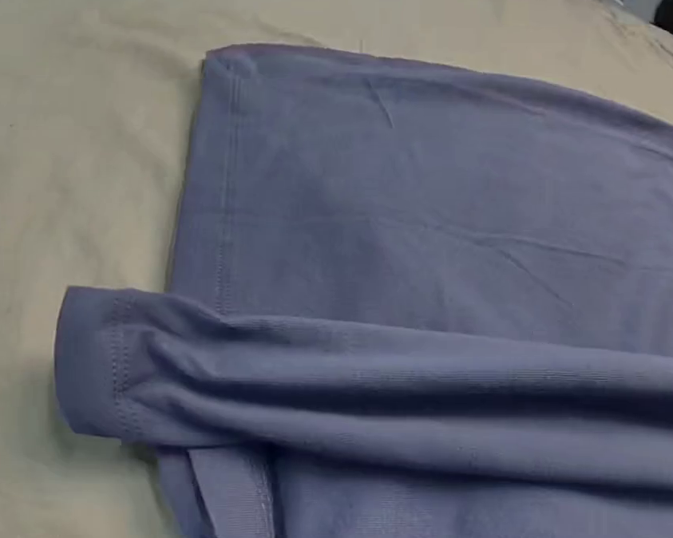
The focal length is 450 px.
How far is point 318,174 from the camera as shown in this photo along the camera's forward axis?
19.4cm

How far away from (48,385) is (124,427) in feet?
0.15

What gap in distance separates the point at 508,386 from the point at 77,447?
0.13 metres

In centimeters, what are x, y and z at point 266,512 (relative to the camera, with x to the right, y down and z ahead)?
(-1.7, 6.2, 10.3)

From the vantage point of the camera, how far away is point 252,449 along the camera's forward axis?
11.2 cm

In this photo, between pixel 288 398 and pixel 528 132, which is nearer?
pixel 288 398

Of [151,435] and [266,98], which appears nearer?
[151,435]

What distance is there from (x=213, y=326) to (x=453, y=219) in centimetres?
11.5

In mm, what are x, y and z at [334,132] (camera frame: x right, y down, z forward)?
(0, -67, 218)

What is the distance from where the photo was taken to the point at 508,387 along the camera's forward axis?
120 mm

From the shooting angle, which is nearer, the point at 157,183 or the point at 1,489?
the point at 1,489

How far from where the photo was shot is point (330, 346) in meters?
0.12

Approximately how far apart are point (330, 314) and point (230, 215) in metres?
0.06

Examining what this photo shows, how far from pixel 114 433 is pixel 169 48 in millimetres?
281

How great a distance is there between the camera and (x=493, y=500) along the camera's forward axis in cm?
11.5

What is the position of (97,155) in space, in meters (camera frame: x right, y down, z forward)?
(-0.114, -0.062, 0.202)

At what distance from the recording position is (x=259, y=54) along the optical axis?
0.877 ft

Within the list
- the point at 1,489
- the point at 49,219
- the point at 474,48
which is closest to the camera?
the point at 1,489

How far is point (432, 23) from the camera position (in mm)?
369

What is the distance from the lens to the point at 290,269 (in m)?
0.16

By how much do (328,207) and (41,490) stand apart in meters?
0.14

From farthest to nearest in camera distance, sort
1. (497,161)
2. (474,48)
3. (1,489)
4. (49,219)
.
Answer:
(474,48), (497,161), (49,219), (1,489)

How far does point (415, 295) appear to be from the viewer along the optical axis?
0.518 ft
